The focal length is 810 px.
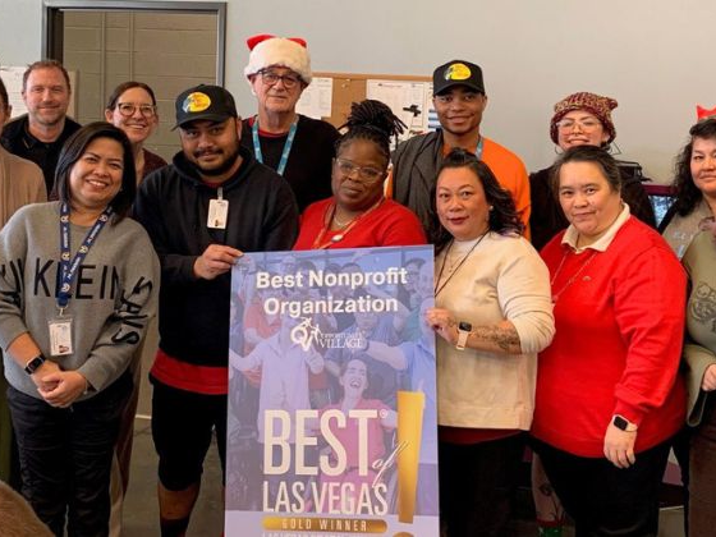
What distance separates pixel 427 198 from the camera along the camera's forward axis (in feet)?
9.23

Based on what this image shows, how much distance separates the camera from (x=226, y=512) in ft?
7.45

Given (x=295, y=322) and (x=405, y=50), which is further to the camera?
(x=405, y=50)

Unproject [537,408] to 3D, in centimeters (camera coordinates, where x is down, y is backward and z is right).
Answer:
(40, -230, 51)

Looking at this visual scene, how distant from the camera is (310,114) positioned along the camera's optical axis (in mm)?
4846

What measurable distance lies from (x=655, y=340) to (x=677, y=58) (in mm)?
2915

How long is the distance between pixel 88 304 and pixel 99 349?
136 mm

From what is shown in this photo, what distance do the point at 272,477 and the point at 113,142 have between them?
1106mm

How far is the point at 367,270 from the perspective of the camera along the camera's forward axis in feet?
7.34

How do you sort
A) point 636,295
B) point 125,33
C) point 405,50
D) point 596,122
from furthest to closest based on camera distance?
1. point 125,33
2. point 405,50
3. point 596,122
4. point 636,295

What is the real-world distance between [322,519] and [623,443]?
0.83 metres

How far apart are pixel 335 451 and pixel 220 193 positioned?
2.89ft

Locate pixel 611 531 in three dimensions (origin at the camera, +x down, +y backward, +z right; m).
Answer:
(0.73, -2.25, 0.71)

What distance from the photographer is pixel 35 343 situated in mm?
2372

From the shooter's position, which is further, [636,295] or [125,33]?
[125,33]

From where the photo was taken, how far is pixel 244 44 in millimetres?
5013

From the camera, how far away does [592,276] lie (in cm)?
224

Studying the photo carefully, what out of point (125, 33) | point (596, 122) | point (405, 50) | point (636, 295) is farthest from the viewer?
point (125, 33)

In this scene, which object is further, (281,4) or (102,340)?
(281,4)

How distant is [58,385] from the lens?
91.4 inches

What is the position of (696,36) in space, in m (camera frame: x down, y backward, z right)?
(-1.29, -4.46, 1.88)

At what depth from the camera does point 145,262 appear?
244cm

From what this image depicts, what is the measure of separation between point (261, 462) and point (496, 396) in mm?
678
